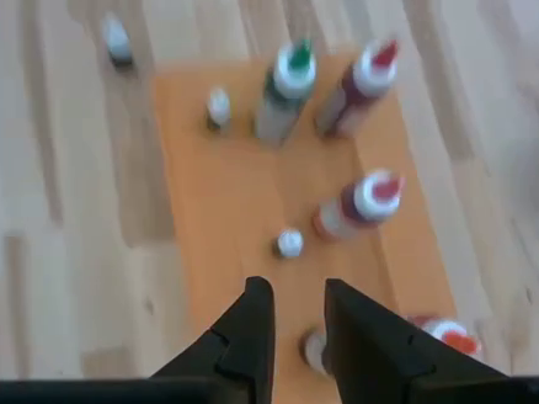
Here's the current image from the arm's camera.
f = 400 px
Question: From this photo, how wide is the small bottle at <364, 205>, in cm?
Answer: Something like 3.3 centimetres.

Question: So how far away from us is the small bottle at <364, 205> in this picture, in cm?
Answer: 26.2 centimetres, roughly.

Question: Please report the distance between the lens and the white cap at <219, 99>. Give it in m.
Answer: It's about 0.312 metres away.

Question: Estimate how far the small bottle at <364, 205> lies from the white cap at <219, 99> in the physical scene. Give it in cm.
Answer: approx 14.1 centimetres

